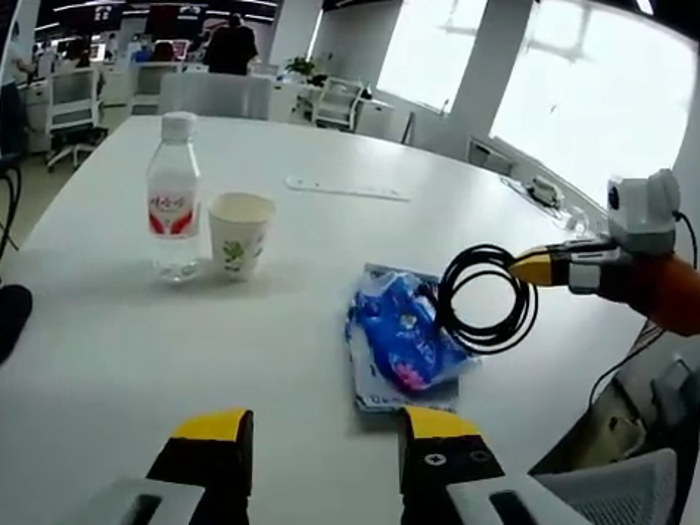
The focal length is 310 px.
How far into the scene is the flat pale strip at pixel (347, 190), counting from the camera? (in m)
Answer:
Estimated at 0.628 m.
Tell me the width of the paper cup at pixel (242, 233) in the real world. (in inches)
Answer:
Somewhere near 2.3 in.
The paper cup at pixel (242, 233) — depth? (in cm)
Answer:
The depth is 29.6 cm.
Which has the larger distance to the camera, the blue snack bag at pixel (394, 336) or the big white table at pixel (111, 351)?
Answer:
The blue snack bag sits farther back.
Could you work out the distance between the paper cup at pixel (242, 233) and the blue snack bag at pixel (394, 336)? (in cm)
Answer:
Somewhere around 18.0 cm.
